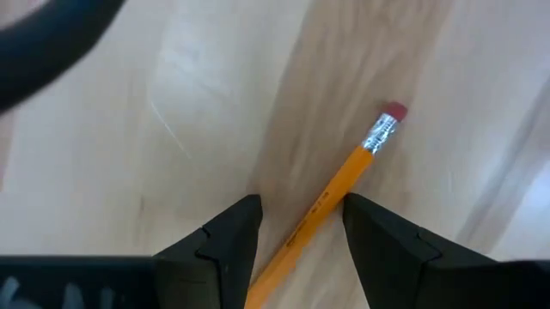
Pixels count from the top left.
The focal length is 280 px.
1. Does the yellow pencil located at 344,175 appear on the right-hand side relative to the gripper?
Yes.
